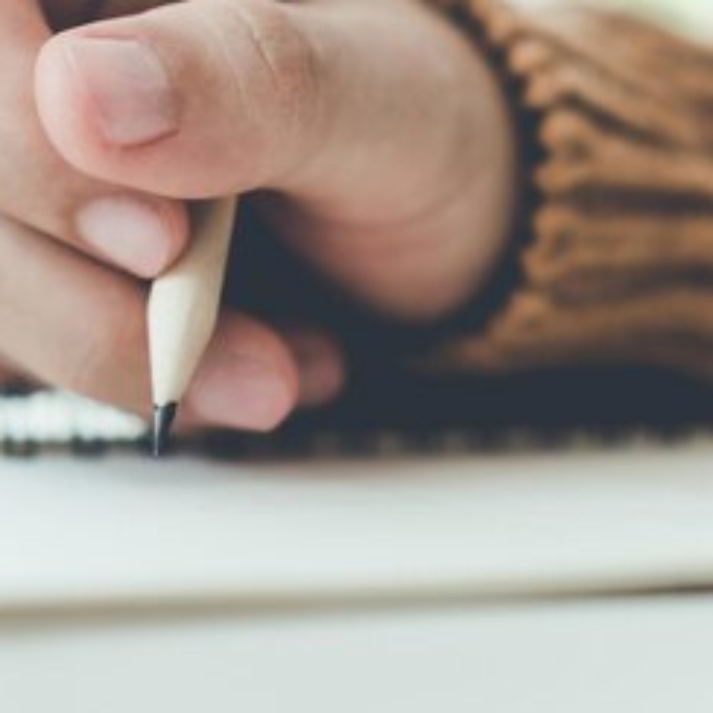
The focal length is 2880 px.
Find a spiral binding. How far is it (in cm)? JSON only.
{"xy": [10, 433], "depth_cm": 40.5}
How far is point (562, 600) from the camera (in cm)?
32.1
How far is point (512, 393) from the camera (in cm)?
45.5
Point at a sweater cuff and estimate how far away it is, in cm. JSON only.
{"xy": [559, 176], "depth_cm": 43.2}
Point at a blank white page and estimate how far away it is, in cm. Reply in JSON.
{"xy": [302, 527], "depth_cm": 34.6}
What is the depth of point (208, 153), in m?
0.363
